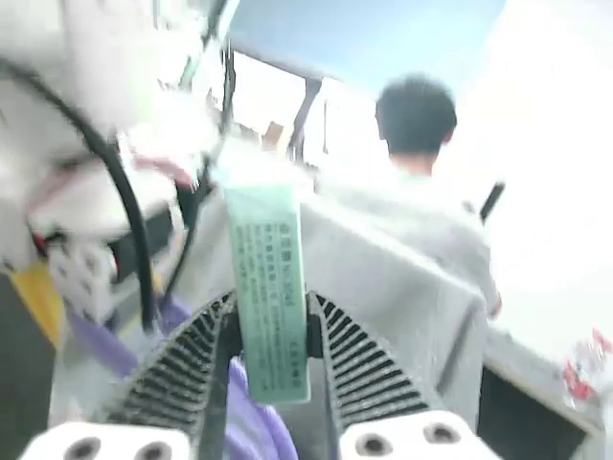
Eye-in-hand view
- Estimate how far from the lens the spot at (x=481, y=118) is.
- Around 195.5 cm.
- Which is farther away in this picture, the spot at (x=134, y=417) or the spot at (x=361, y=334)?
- It's the spot at (x=361, y=334).
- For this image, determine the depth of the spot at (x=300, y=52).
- 231.6 cm.
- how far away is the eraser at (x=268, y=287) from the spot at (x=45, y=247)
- approx 8.0 cm
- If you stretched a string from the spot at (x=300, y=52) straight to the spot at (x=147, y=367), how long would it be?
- Around 241.4 cm, point to point.
